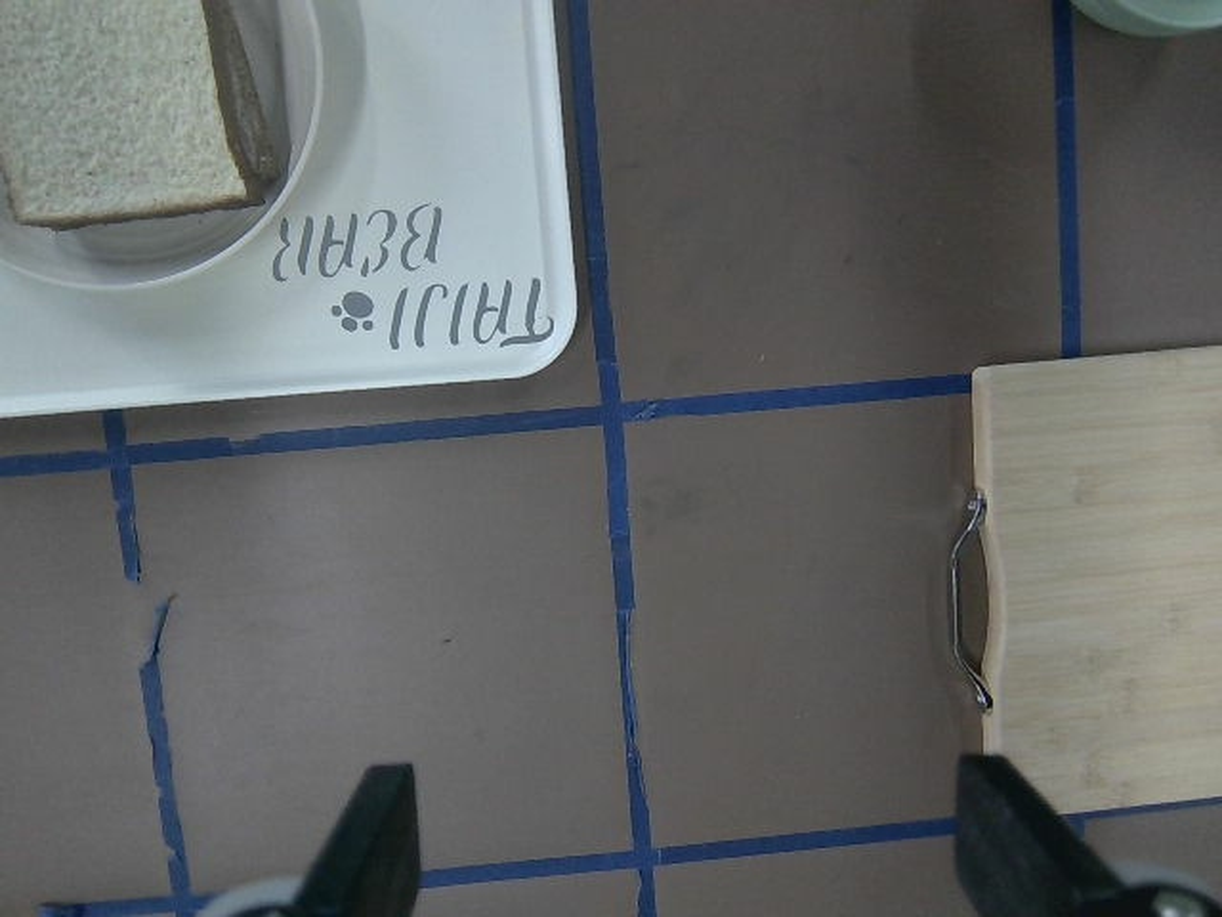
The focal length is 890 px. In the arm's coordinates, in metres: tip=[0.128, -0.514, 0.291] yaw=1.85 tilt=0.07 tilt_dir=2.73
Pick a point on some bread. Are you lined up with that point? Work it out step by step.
Bread: pixel (134, 119)
Where the gripper would land: (614, 539)
Gap right in the picture ~ -0.206 m
Gap up in the picture ~ 0.196 m
Picture right, in the arm's axes = (cos(yaw), sin(yaw)) = (cos(1.85), sin(1.85)) = (-0.276, 0.961)
Picture up, in the arm's axes = (-sin(yaw), cos(yaw)) = (-0.961, -0.276)
Move = gap right * picture right + gap up * picture up = -0.206 * (-0.276, 0.961) + 0.196 * (-0.961, -0.276) = (-0.132, -0.252) m
Goal = tip + move = (0.128, -0.514) + (-0.132, -0.252) = (-0.004, -0.766) m
Length of the move = sqrt((-0.132)**2 + (-0.252)**2) = 0.284 m
Lined up (within 0.02 m)? 0.284 >= 0.02, so no
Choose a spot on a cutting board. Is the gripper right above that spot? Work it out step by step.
Cutting board: pixel (1100, 447)
Where the gripper would land: (614, 539)
Gap right in the picture ~ 0.244 m
Gap up in the picture ~ 0.042 m
Picture right, in the arm's axes = (cos(yaw), sin(yaw)) = (cos(1.85), sin(1.85)) = (-0.276, 0.961)
Picture up, in the arm's axes = (-sin(yaw), cos(yaw)) = (-0.961, -0.276)
Move = gap right * picture right + gap up * picture up = 0.244 * (-0.276, 0.961) + 0.042 * (-0.961, -0.276) = (-0.108, 0.223) m
Goal = tip + move = (0.128, -0.514) + (-0.108, 0.223) = (0.020, -0.291) m
Length of the move = sqrt((-0.108)**2 + 0.223**2) = 0.248 m
Lined up (within 0.02 m)? 0.248 >= 0.02, so no
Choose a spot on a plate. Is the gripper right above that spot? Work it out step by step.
Plate: pixel (142, 253)
Where the gripper would land: (614, 539)
Gap right in the picture ~ -0.223 m
Gap up in the picture ~ 0.146 m
Picture right, in the arm's axes = (cos(yaw), sin(yaw)) = (cos(1.85), sin(1.85)) = (-0.276, 0.961)
Picture up, in the arm's axes = (-sin(yaw), cos(yaw)) = (-0.961, -0.276)
Move = gap right * picture right + gap up * picture up = -0.223 * (-0.276, 0.961) + 0.146 * (-0.961, -0.276) = (-0.079, -0.255) m
Goal = tip + move = (0.128, -0.514) + (-0.079, -0.255) = (0.049, -0.769) m
Length of the move = sqrt((-0.079)**2 + (-0.255)**2) = 0.267 m
Lined up (within 0.02 m)? 0.267 >= 0.02, so no
